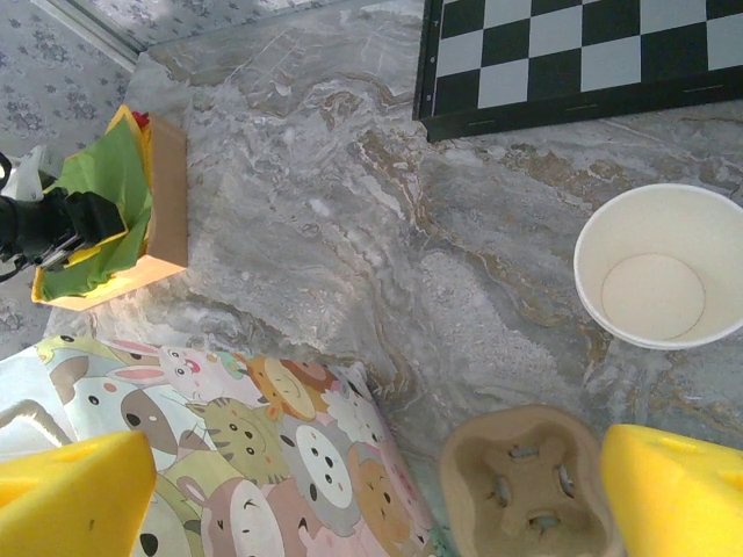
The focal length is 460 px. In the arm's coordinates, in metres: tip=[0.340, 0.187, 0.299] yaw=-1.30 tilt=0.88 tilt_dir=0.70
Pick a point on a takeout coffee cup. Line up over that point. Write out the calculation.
Takeout coffee cup: pixel (658, 254)
Where the gripper would land: (545, 439)
Gap right in the picture ~ 0.090 m
Gap up in the picture ~ 0.119 m
Picture right, in the arm's axes = (cos(yaw), sin(yaw)) = (cos(-1.30), sin(-1.30)) = (0.267, -0.964)
Picture up, in the arm's axes = (-sin(yaw), cos(yaw)) = (0.964, 0.267)
Move = gap right * picture right + gap up * picture up = 0.090 * (0.267, -0.964) + 0.119 * (0.964, 0.267) = (0.139, -0.055) m
Goal = tip + move = (0.340, 0.187) + (0.139, -0.055) = (0.479, 0.132) m
Length of the move = sqrt(0.139**2 + (-0.055)**2) = 0.149 m
Lined up to begin with (within 0.02 m)? 0.149 >= 0.02, so no
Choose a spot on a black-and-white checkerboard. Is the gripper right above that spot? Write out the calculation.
Black-and-white checkerboard: pixel (504, 52)
Where the gripper would land: (545, 439)
Gap right in the picture ~ 0.012 m, after correcting for the viewing angle (in raw pixels, the point is left of the landing spot)
Gap up in the picture ~ 0.309 m
Picture right, in the arm's axes = (cos(yaw), sin(yaw)) = (cos(-1.30), sin(-1.30)) = (0.267, -0.964)
Picture up, in the arm's axes = (-sin(yaw), cos(yaw)) = (0.964, 0.267)
Move = gap right * picture right + gap up * picture up = 0.012 * (0.267, -0.964) + 0.309 * (0.964, 0.267) = (0.301, 0.071) m
Goal = tip + move = (0.340, 0.187) + (0.301, 0.071) = (0.641, 0.258) m
Length of the move = sqrt(0.301**2 + 0.071**2) = 0.309 m
Lined up (within 0.02 m)? 0.309 >= 0.02, so no
